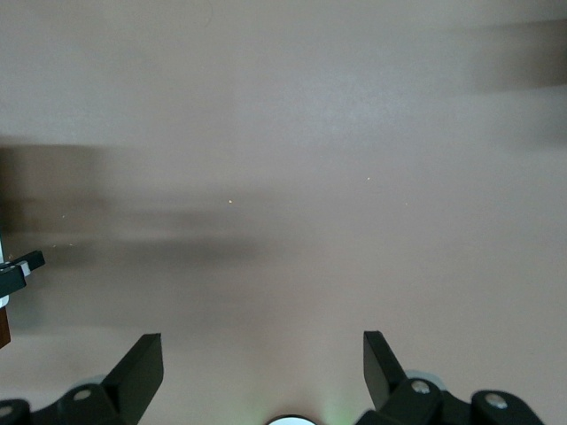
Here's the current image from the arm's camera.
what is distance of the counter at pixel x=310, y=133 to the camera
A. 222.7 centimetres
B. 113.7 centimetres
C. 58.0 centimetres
C.
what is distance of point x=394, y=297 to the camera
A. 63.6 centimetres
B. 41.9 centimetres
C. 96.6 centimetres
A.
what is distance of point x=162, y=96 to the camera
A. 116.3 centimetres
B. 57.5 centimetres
B.
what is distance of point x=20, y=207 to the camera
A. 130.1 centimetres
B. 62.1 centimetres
B.
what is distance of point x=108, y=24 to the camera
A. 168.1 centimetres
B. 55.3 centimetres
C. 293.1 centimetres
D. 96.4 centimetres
B.
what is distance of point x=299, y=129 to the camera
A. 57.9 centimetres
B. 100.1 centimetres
A.
